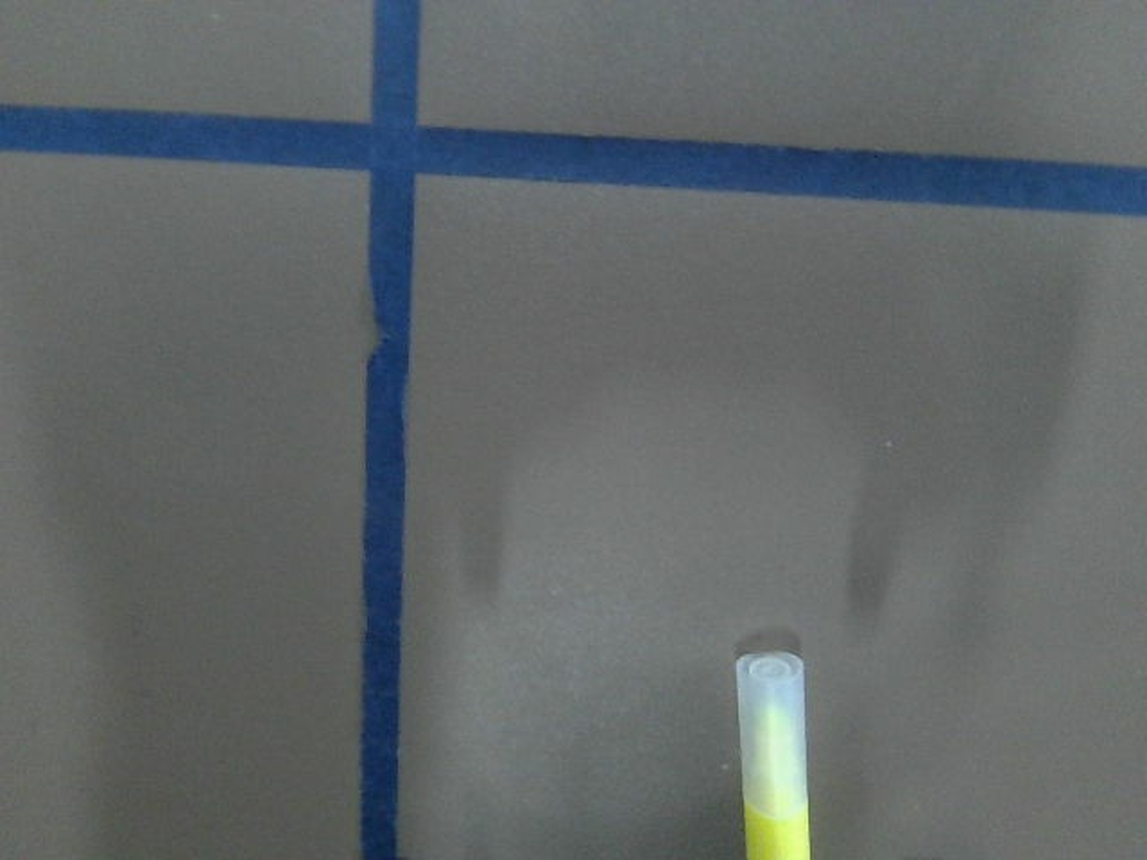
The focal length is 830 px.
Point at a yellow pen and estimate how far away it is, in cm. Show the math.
Location: (771, 679)
Edge pixels: (743, 757), (805, 755)
Apparent span = sqrt((805 - 743)**2 + (757 - 755)**2) = 62 px
Physical span ~ 1.5 cm
Distance = focal length * physical span / apparent span = 830 * 1.5 / 62 = 20.1 cm
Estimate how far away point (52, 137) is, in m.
0.19
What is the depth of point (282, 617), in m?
0.21
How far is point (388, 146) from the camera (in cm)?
18.5
